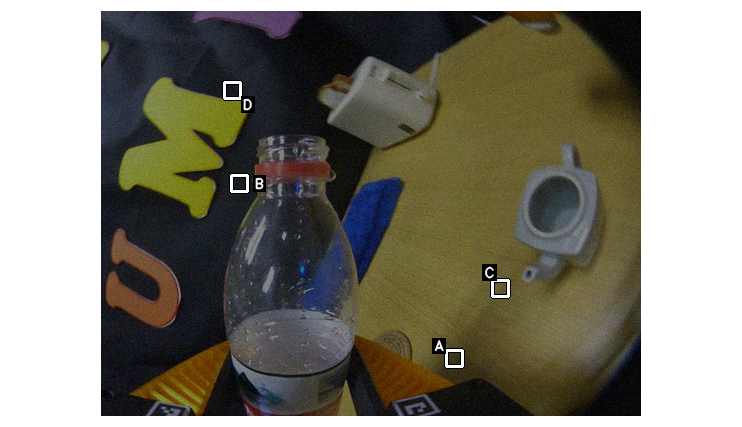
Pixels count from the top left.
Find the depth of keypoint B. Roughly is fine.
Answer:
20 inches
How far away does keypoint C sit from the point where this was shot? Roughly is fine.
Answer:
9 inches
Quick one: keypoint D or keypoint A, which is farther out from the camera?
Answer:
keypoint D
